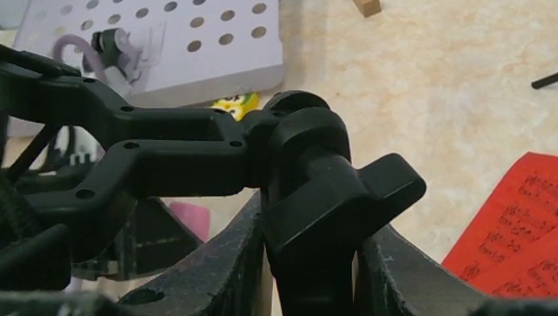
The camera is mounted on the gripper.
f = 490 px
the point at [342, 7] depth (from camera) = 69 centimeters
more remote of the point at [86, 315] and the point at [460, 24] = the point at [460, 24]
lens-to-point at [52, 27] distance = 73 centimeters
